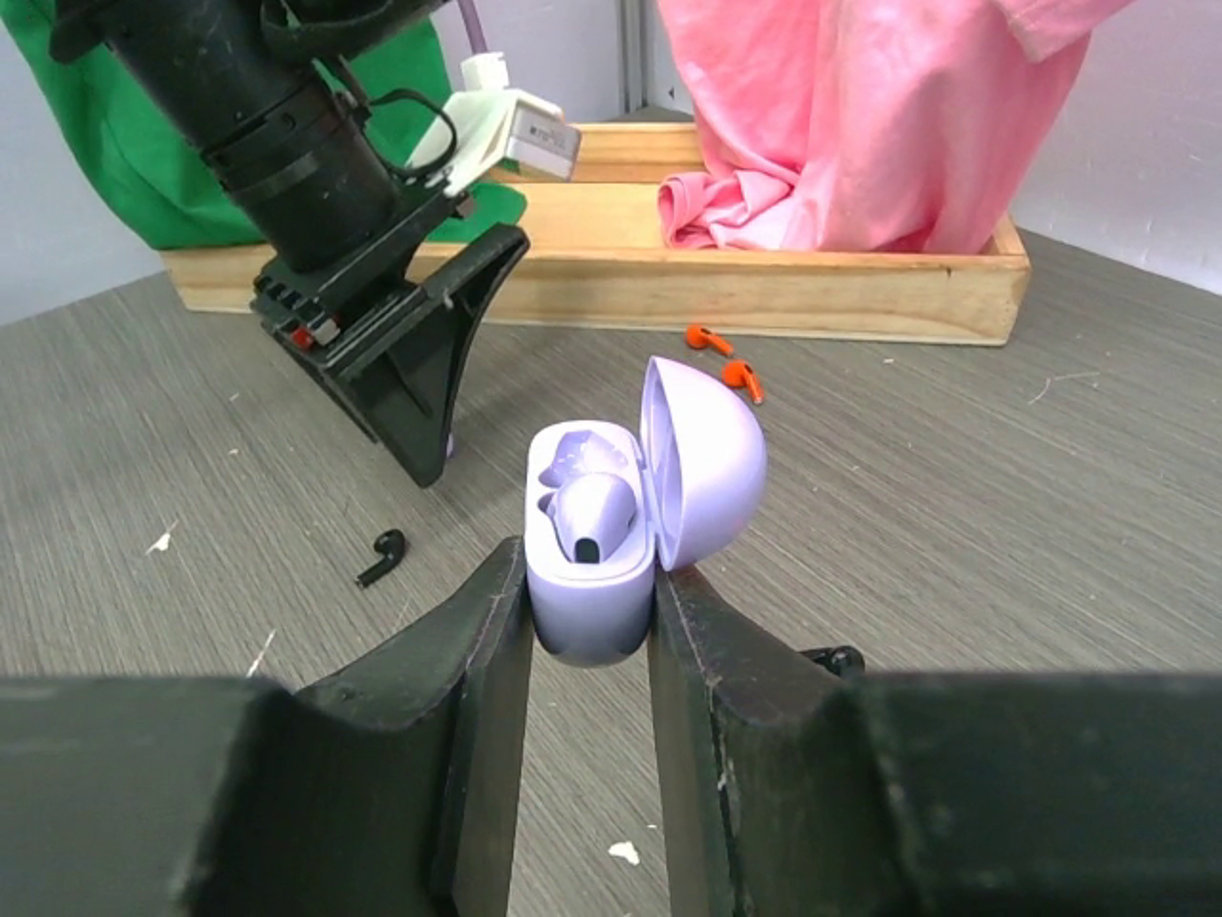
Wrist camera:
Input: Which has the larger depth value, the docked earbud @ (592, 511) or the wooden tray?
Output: wooden tray
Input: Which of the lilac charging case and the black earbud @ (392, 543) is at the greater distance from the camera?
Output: black earbud
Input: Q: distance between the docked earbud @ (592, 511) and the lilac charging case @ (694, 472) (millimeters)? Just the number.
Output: 17
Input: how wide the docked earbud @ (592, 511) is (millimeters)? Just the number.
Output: 14
